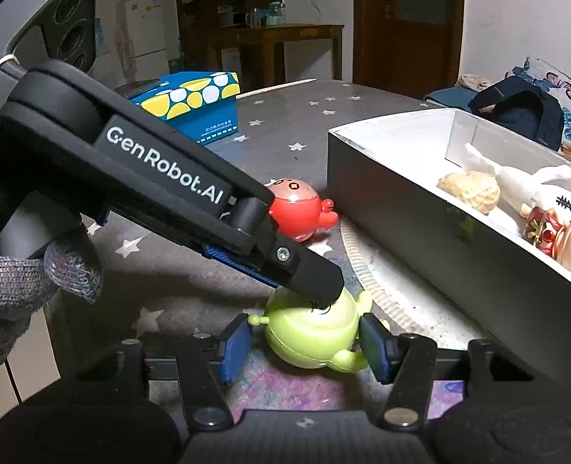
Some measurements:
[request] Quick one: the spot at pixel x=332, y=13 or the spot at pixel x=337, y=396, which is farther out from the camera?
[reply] Looks like the spot at pixel x=332, y=13.
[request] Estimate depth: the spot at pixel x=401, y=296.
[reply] The depth is 208 millimeters.
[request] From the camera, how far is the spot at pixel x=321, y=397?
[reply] Roughly 156 millimeters.
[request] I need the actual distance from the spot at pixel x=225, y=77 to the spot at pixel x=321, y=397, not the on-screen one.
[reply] Just about 399 millimeters.
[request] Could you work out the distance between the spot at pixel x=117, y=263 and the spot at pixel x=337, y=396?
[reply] 204 millimeters or so.
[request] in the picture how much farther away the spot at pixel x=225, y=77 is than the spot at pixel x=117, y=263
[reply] Looks like 151 millimeters.
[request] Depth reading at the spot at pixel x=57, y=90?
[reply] Estimated at 60 millimeters.
